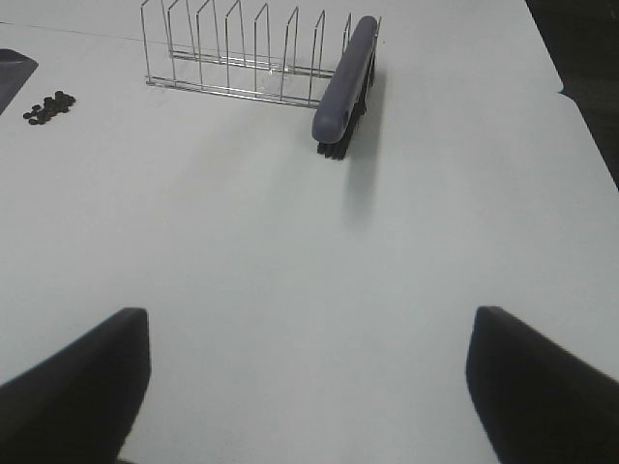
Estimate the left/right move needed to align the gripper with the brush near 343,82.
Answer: Right by 4.0 cm.
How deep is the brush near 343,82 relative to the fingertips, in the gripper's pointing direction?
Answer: 36.9 cm.
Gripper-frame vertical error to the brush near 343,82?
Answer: Up by 2.6 cm.
